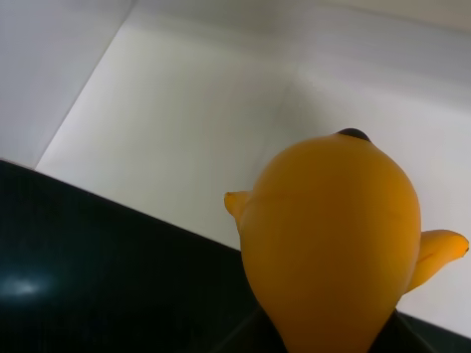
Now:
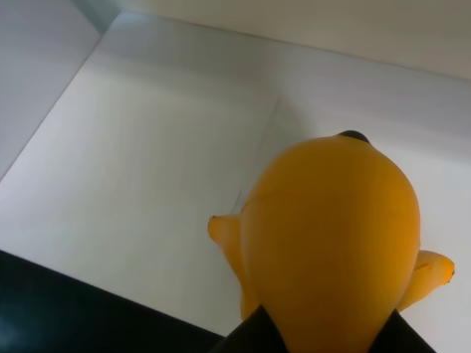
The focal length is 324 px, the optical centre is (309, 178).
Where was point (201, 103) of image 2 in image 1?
[233, 58]
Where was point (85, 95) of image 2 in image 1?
[128, 49]
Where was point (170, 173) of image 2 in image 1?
[206, 120]
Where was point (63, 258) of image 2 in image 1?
[117, 190]
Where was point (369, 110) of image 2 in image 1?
[388, 66]
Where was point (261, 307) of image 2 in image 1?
on the gripper
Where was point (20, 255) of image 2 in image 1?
[81, 186]
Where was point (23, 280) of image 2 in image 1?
[85, 208]
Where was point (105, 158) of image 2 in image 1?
[148, 106]
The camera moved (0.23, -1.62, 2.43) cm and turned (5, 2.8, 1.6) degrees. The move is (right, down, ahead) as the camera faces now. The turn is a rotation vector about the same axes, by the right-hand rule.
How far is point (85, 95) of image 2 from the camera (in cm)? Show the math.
Match in image 1: (128, 49)
Lens distortion: small
With the camera's turn undone = (128, 49) rotated by (-5, -2.8, -1.6) degrees = (109, 83)
Disparity in x = 109 − 85 = 24 px
Pixels from centre = 109 − 309 = -200 px
Depth = (focal length × move right − pixels from centre × move ahead) / disparity = (324 × 0.23 − (-200) × 2.43) / 24 = (74.52 − (-486)) / 24 = 560.52 / 24 = 23.4 cm
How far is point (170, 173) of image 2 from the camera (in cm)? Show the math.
Match in image 1: (206, 120)
Lens distortion: small
With the camera's turn undone = (206, 120) rotated by (-5, -2.8, -1.6) degrees = (188, 151)
Disparity in y = 151 − 173 = -22 px
Pixels from centre = 151 − 178 = -27 px
Depth = (focal length × move down − pixels from centre × move ahead) / disparity = (324 × (-1.62) − (-27) × 2.43) / (-22) = (-524.88 − (-65.61)) / (-22) = -459.27 / (-22) = 20.9 cm
